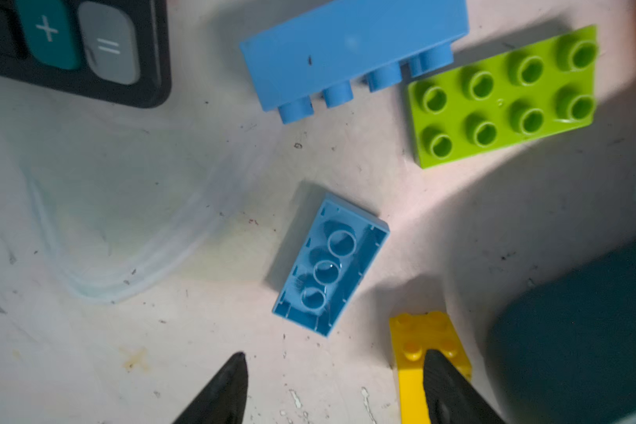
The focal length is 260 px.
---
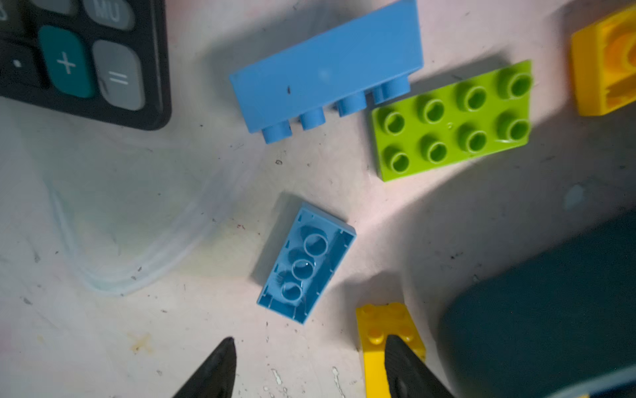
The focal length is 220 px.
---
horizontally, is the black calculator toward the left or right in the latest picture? left
